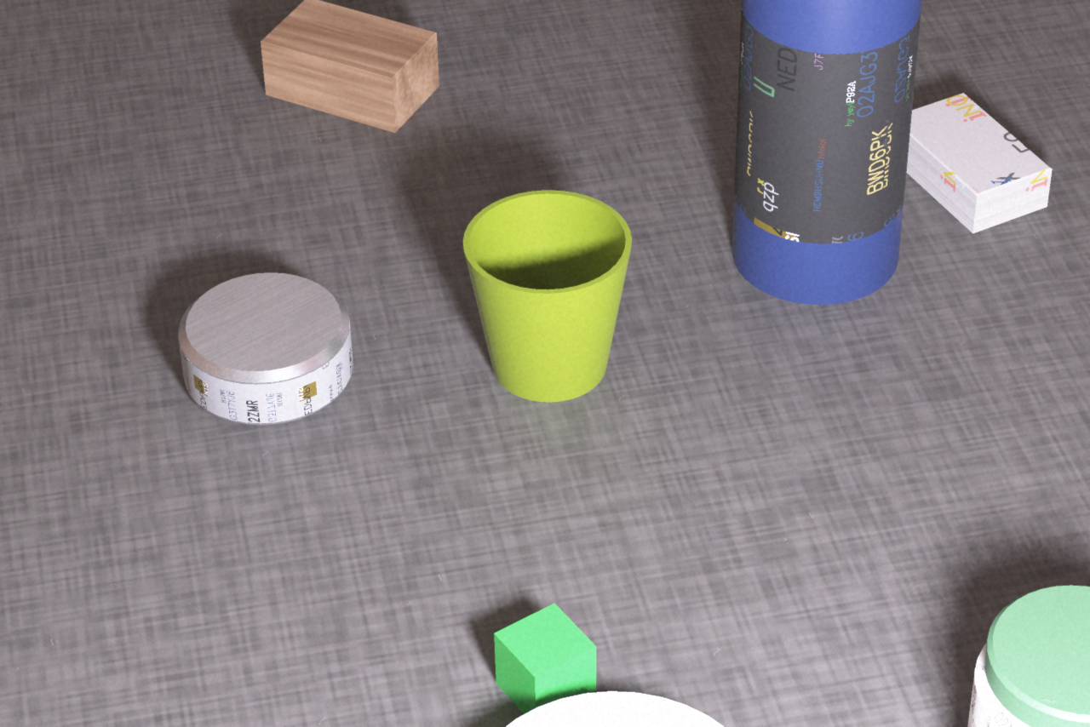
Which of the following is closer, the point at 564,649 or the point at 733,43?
the point at 564,649

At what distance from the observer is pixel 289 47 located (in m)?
1.516

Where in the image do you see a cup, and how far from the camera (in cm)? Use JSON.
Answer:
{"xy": [547, 323], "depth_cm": 129.4}

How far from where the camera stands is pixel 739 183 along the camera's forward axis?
54.43 inches

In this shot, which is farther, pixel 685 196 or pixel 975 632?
pixel 685 196

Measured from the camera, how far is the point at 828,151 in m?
1.330

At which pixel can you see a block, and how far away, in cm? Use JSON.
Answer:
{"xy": [351, 64], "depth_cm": 150.2}

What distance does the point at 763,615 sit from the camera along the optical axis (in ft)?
4.013

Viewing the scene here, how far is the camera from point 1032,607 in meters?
1.075

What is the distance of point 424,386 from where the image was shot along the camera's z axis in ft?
4.425

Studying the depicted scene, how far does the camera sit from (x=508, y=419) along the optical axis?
132.9cm

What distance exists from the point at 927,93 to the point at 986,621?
419 mm

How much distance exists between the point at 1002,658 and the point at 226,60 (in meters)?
0.699

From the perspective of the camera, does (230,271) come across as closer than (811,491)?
No

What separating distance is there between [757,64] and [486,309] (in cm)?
17.9

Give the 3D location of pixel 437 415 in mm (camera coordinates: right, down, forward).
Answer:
(-53, 25, 1332)

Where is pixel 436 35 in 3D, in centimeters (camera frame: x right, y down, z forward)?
(-6.2, -18.6, 152.6)

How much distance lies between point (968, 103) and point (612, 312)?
287mm

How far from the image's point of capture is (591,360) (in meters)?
1.325
